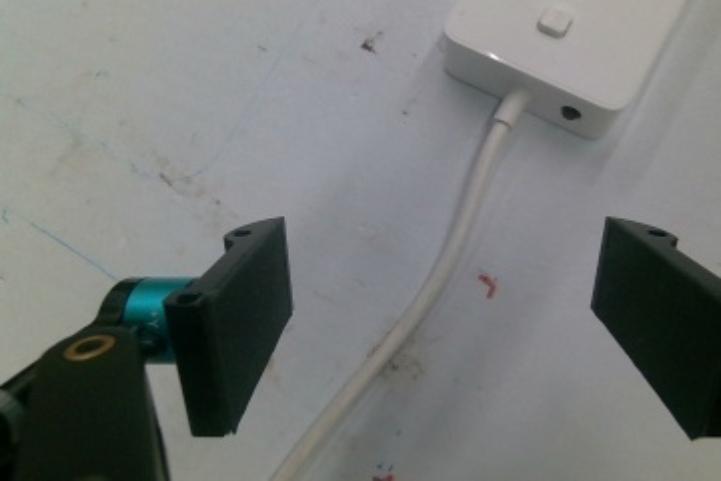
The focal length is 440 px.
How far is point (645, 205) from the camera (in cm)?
19.4
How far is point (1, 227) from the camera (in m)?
0.233
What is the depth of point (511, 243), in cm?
19.8
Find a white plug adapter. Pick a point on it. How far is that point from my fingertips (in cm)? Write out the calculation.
Where the fingertips would meet: pixel (444, 265), depth: about 11.2 cm
White plug adapter: pixel (565, 49), depth: about 18.1 cm
Ahead = object depth - fingertip depth = 18.1 - 11.2 = 6.9 cm
Right of the fingertips: about 5.8 cm
Down from the fingertips: about -8.6 cm
Straight-line distance = sqrt(ahead^2 + right^2 + down^2) = sqrt(6.9^2 + 5.8^2 + (-8.6)^2) = 12.5 cm
